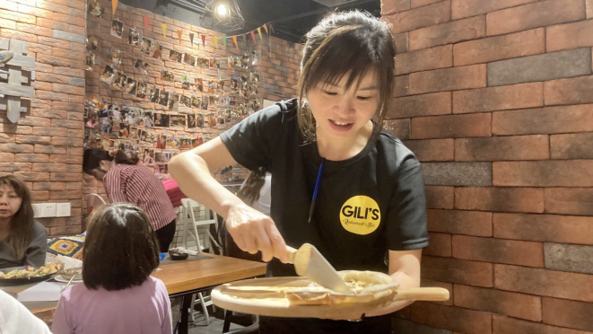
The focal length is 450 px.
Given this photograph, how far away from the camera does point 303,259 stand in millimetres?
751

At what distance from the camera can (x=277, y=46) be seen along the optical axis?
6.41 m

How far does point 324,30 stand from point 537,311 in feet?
2.73

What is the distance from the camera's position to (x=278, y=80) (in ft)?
21.5

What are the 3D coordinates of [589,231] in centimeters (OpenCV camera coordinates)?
(66, 14, 100)

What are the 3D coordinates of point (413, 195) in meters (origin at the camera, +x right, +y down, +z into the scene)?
(0.27, 0.06, 1.02)

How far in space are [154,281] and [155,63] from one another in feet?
12.9

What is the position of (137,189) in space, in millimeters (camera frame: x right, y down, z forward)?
(-1366, 197, 3848)

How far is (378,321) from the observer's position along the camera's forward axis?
1.08 meters

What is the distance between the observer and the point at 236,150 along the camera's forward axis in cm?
112

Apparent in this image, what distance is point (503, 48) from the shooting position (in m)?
1.13

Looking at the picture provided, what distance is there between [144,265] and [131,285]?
8 cm

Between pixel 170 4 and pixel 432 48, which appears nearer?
pixel 432 48

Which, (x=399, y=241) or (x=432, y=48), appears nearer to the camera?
(x=399, y=241)

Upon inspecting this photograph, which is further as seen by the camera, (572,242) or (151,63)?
(151,63)

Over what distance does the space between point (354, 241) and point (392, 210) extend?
0.11 meters

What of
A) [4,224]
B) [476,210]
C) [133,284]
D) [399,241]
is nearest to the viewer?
[399,241]

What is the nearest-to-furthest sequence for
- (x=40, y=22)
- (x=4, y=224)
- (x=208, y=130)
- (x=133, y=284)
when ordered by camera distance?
(x=133, y=284) < (x=4, y=224) < (x=40, y=22) < (x=208, y=130)

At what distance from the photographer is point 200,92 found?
566 centimetres

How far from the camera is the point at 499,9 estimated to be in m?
1.14

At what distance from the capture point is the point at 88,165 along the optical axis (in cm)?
418

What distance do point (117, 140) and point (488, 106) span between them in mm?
4262

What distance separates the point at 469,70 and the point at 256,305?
852 millimetres
